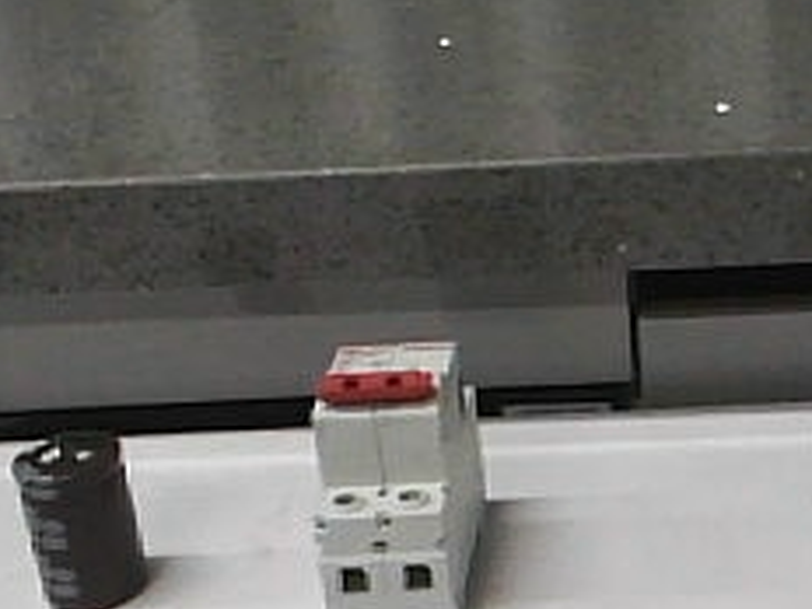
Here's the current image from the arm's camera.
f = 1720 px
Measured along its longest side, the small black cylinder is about 0.052 m.
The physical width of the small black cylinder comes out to 0.028 m.
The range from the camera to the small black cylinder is 0.487 m.
